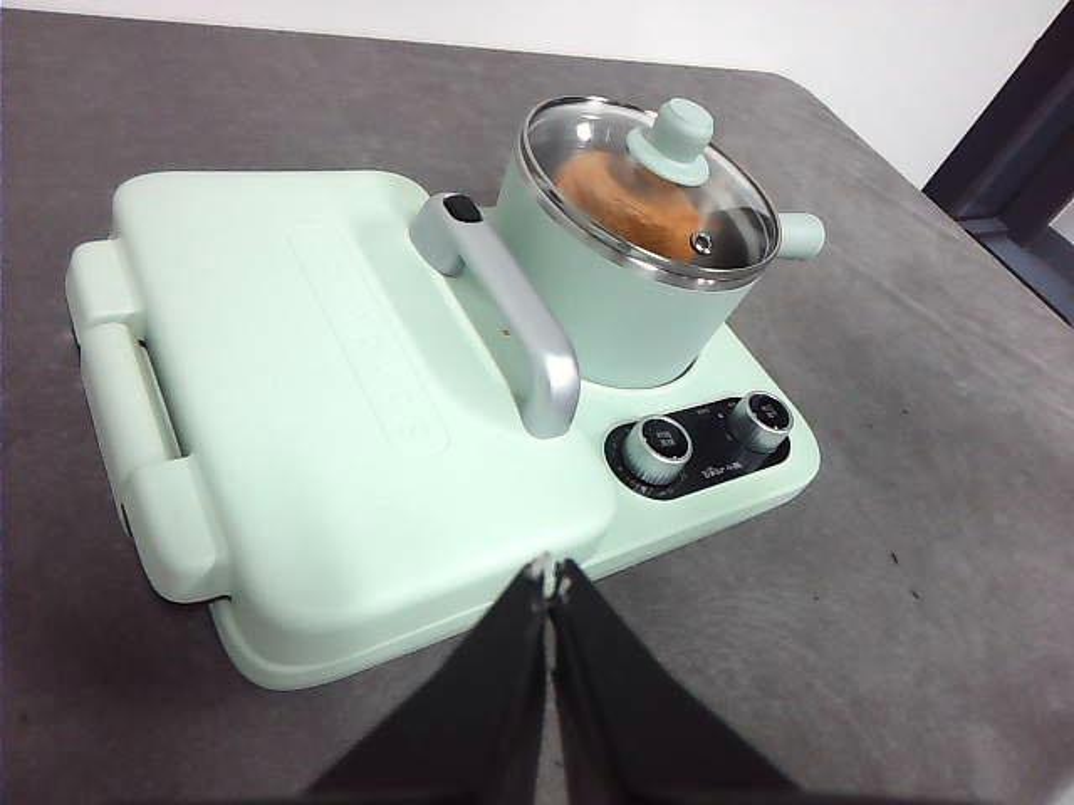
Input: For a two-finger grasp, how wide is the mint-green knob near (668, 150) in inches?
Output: It's about 1.7 inches across.
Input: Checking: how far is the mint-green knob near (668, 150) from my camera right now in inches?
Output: Estimated at 16.1 inches.
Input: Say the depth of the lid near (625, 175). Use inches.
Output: 16.9 inches, roughly.
